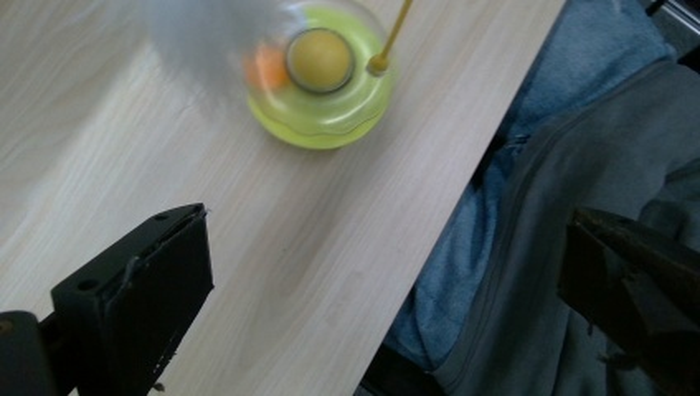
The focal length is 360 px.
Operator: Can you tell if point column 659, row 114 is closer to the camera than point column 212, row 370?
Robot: No
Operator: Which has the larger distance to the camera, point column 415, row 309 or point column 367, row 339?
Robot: Point column 415, row 309
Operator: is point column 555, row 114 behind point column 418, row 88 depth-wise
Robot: Yes
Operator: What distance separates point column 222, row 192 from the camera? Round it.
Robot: ~23 cm
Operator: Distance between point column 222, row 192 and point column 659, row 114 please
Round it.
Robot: ~32 cm
